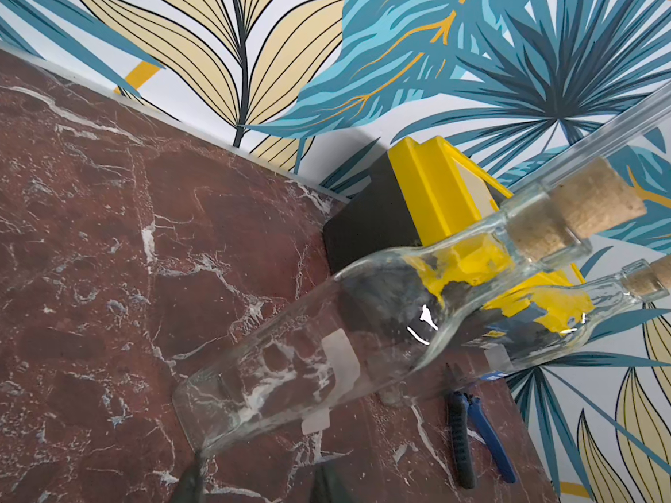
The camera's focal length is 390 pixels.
What's the z-distance of the spot at <383, 282> from the camera?
A) 26.1 cm
B) 12.3 cm
C) 8.4 cm
D) 17.9 cm
D
What's the depth of the spot at <100, 43> in this frame?
A) 36.3 cm
B) 17.0 cm
A
How far is the spot at <573, 327> from me, looking through this camera?
A) 37.1 cm
B) 22.0 cm
A
Give the depth of the spot at <506, 147> relative to the camera.
A) 73.0 cm
B) 46.8 cm
C) 30.0 cm
A
What is the Euclidean distance between the spot at <383, 282> and the spot at <573, 327>?
A) 45.1 cm
B) 26.3 cm
C) 15.4 cm
D) 9.0 cm
B
